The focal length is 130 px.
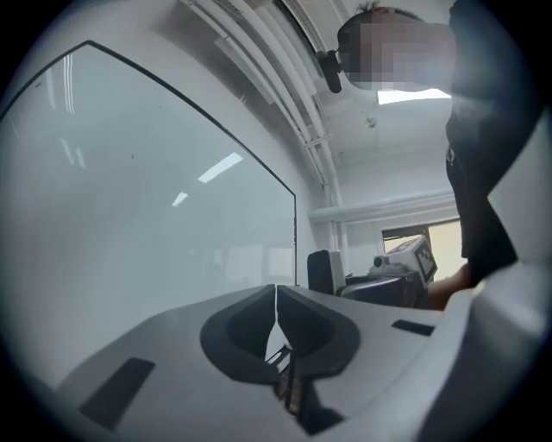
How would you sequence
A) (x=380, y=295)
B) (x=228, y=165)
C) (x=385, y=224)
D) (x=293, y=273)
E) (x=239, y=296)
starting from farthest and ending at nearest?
(x=385, y=224) → (x=293, y=273) → (x=228, y=165) → (x=380, y=295) → (x=239, y=296)

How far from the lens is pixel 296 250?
771 millimetres

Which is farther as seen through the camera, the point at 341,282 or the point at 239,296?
the point at 341,282

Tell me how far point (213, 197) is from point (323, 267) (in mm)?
339

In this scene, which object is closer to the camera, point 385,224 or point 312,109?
point 312,109

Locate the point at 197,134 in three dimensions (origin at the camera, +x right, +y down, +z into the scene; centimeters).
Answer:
(-24.1, -26.0, 31.5)

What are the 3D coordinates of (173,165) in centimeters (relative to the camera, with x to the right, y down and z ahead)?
(-25.4, -13.6, 25.8)

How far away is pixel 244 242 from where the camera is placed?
0.43 metres

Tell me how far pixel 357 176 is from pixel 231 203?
249.3 centimetres

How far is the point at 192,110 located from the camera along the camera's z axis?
29.6cm

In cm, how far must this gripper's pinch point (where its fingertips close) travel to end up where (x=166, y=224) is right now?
28.4

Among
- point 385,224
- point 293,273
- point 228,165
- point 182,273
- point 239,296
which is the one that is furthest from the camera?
point 385,224

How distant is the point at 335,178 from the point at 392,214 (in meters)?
1.19

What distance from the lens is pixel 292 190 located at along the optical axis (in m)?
1.65

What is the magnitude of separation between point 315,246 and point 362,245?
80.7 centimetres

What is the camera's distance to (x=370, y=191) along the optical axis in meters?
1.95

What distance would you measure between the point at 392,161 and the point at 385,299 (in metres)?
3.00

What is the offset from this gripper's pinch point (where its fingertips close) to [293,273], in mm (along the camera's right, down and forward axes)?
(88, 247, 594)

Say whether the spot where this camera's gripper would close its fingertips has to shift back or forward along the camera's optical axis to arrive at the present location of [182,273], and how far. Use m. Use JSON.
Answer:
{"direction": "forward", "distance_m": 0.138}

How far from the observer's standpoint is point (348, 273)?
1817 millimetres

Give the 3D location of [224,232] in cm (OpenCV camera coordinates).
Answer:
(-15.5, 3.7, 37.1)

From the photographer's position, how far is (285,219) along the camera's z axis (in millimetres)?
705

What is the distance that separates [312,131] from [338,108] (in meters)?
0.55

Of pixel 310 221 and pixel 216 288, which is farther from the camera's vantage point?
pixel 310 221

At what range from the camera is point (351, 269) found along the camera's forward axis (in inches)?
73.93

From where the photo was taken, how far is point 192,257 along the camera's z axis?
277mm

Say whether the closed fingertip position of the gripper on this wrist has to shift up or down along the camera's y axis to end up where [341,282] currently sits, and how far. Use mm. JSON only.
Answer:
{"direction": "down", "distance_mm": 25}
